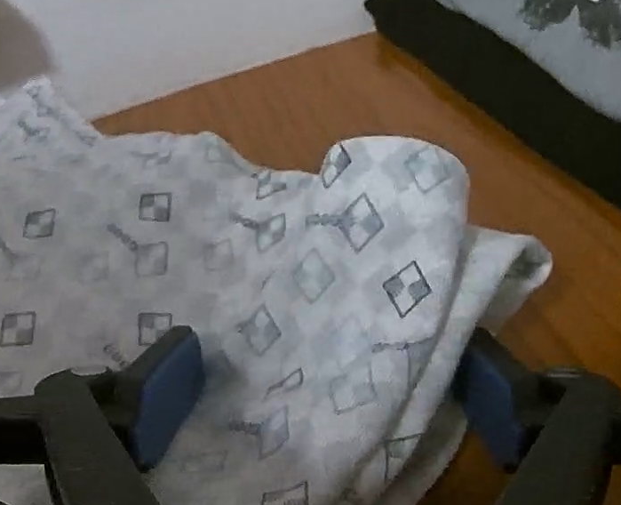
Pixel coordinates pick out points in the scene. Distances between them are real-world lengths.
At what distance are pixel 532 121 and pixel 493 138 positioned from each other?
0.70 inches

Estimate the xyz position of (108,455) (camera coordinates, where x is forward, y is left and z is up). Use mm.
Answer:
(76, 24, -25)

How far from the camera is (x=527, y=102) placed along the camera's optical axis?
0.27m

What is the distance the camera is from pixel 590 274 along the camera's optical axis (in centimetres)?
18.1

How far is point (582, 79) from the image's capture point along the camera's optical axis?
0.25 meters

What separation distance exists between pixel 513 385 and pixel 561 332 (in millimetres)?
73

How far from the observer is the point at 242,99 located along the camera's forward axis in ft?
1.21

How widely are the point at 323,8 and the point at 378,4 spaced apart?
0.04 m

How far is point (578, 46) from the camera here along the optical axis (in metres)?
0.26

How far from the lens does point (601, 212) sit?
0.20 metres

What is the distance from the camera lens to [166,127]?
0.36 m

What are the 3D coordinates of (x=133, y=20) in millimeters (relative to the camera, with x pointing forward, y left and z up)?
(376, 108, 138)

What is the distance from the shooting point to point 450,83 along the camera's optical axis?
1.040 feet

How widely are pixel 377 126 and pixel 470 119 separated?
1.69 inches

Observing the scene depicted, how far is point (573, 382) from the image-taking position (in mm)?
95

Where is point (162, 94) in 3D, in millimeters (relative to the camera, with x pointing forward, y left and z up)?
(405, 94, 98)

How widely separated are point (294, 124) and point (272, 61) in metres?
0.11
